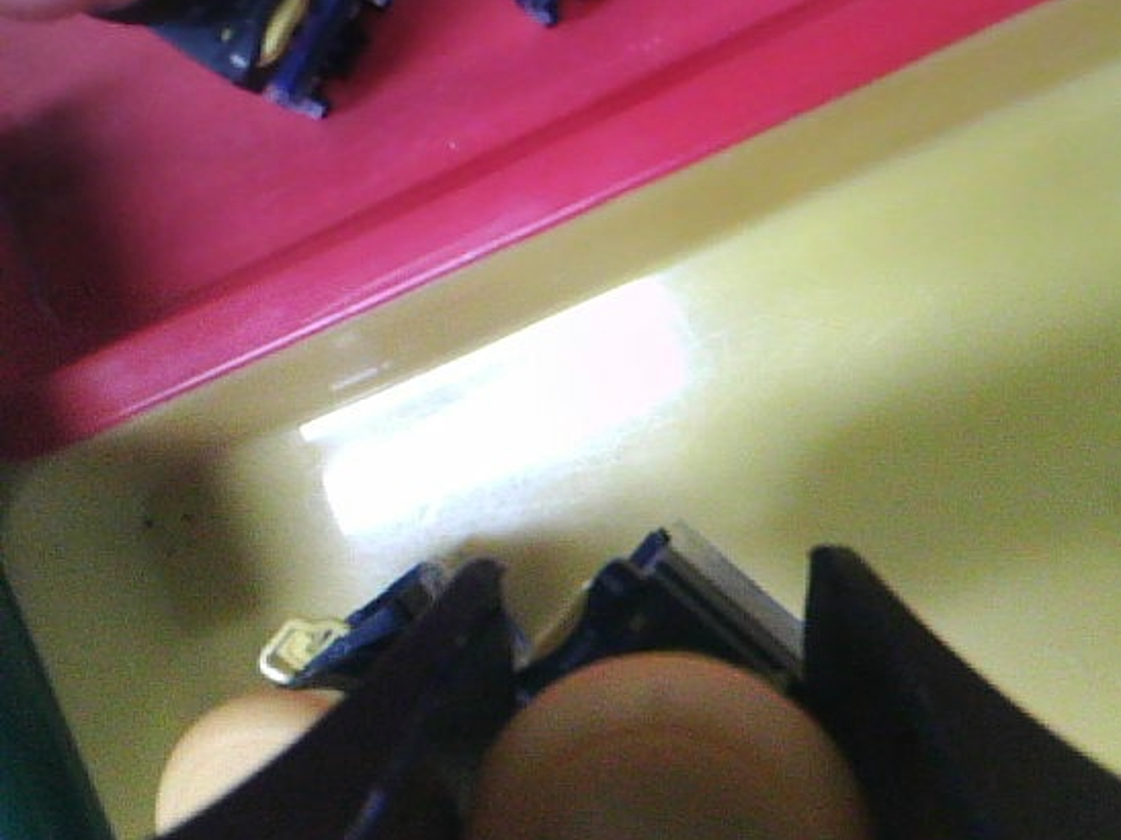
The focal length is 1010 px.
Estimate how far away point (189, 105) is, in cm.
22.3
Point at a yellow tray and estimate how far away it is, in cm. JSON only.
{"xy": [1025, 363], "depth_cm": 20.1}
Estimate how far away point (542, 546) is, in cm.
21.8
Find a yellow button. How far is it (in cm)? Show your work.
Location: (667, 763)
Edge pixels: (484, 764), (847, 764)
Size in pixels = 847 − 484 = 363 px
Physical size ≈ 3.3 cm
Depth = focal length × physical size ÷ size in pixels = 1010 × 3.3 ÷ 363 = 9.2 cm
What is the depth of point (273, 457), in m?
0.226
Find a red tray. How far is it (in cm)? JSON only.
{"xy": [412, 160], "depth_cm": 21.5}
